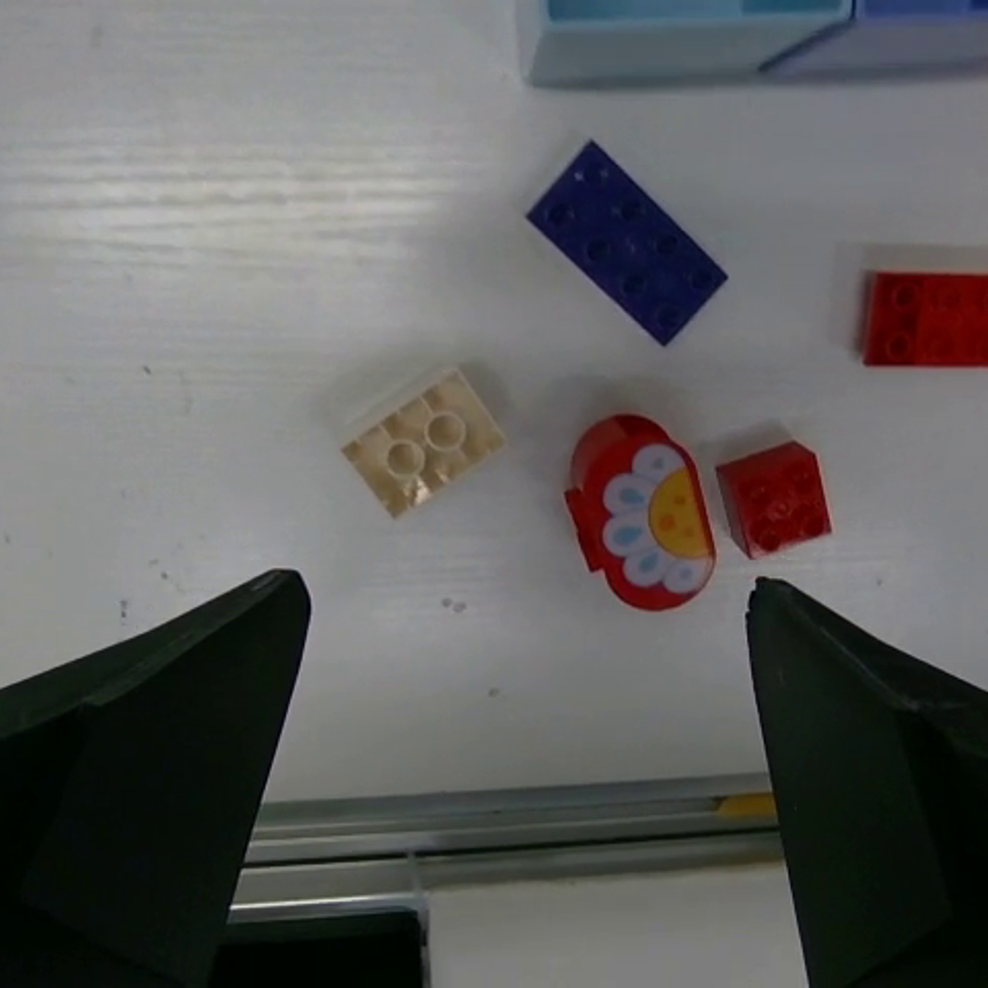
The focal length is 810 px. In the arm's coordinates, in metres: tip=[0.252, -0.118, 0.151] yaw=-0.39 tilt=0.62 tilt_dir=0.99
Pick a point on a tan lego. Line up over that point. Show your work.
Tan lego: at (441, 433)
Where the gripper would land: (484, 454)
Offset right in the picture ≈ -0.014 m
Offset up in the picture ≈ 0.007 m
Picture right, in the arm's axes = (cos(yaw), sin(yaw)) = (cos(-0.39), sin(-0.39)) = (0.925, -0.380)
Picture up, in the arm's axes = (-sin(yaw), cos(yaw)) = (0.380, 0.925)
Move = offset right * picture right + offset up * picture up = -0.014 * (0.925, -0.380) + 0.007 * (0.380, 0.925) = (-0.010, 0.012) m
Goal = tip + move = (0.252, -0.118) + (-0.010, 0.012) = (0.242, -0.106) m
Length of the move = sqrt((-0.010)^2 + 0.012^2) = 0.016 m
Lined up before moving (within 0.02 m)? 0.016 < 0.02, so yes
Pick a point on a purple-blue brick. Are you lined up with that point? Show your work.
Purple-blue brick: at (593, 215)
Where the gripper would land: (484, 454)
Offset right in the picture ≈ 0.036 m
Offset up in the picture ≈ 0.075 m
Picture right, in the arm's axes = (cos(yaw), sin(yaw)) = (cos(-0.39), sin(-0.39)) = (0.925, -0.380)
Picture up, in the arm's axes = (-sin(yaw), cos(yaw)) = (0.380, 0.925)
Move = offset right * picture right + offset up * picture up = 0.036 * (0.925, -0.380) + 0.075 * (0.380, 0.925) = (0.062, 0.056) m
Goal = tip + move = (0.252, -0.118) + (0.062, 0.056) = (0.314, -0.062) m
Length of the move = sqrt(0.062^2 + 0.056^2) = 0.084 m
Lined up (within 0.02 m)? 0.084 >= 0.02, so no
